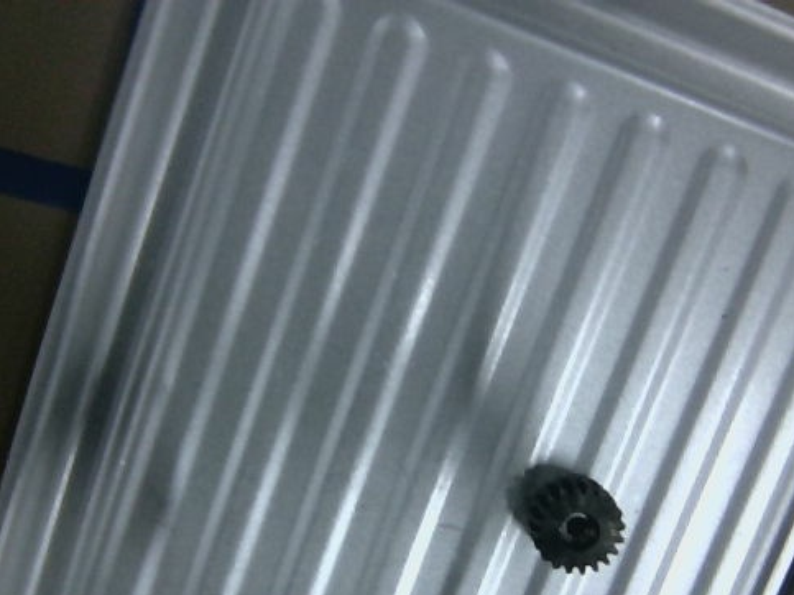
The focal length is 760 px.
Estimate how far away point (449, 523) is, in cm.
18.9
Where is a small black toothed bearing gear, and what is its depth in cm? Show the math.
Pixel: (574, 521)
Edge pixels: (537, 466), (600, 562)
Apparent span = sqrt((600 - 537)**2 + (562 - 466)**2) = 115 px
Real span ~ 2.7 cm
Distance = focal length * real span / apparent span = 760 * 2.7 / 115 = 17.8 cm
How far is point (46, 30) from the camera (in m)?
0.167
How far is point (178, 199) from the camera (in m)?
0.173
